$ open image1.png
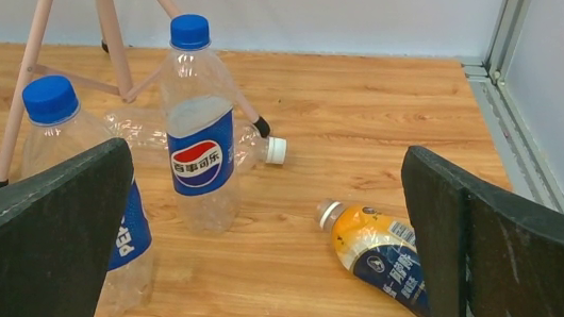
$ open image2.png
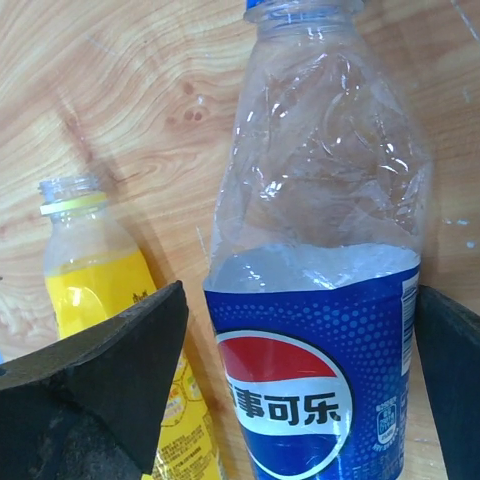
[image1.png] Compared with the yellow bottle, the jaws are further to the left in the image.
